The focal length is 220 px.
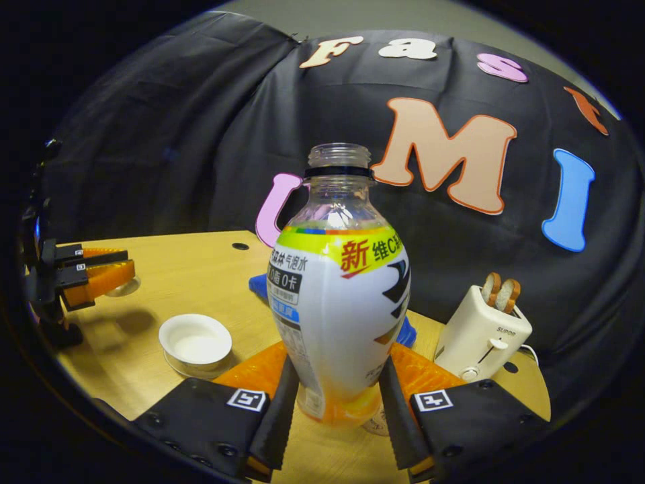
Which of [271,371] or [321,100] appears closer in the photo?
[271,371]

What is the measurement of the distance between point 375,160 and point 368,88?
0.352 metres

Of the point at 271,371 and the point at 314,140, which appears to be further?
the point at 314,140

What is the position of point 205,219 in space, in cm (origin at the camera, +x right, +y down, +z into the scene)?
(-60.8, -13.4, 99.9)

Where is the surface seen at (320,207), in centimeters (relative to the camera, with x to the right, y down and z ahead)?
(-0.1, -1.6, 8.8)

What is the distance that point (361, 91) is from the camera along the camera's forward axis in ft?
2.028

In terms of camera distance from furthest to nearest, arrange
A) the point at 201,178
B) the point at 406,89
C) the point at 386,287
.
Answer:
the point at 201,178, the point at 406,89, the point at 386,287

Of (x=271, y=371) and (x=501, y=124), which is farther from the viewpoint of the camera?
(x=501, y=124)

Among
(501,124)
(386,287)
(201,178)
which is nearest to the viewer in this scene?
(386,287)

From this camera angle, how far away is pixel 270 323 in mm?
481

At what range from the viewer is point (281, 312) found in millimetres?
81

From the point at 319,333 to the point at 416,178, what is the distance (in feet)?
2.126

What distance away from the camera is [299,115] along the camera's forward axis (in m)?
0.745

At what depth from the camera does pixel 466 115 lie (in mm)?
465

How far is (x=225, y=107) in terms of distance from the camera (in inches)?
30.91

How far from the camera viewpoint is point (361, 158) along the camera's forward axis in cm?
8.9

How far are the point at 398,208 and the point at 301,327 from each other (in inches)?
25.47

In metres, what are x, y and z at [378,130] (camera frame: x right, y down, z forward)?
(0.179, -0.432, 0.626)

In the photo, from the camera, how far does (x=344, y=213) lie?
8.4cm

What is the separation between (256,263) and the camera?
77.0cm

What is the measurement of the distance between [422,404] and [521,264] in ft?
2.200

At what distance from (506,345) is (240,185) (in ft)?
3.478

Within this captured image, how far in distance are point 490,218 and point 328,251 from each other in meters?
0.642
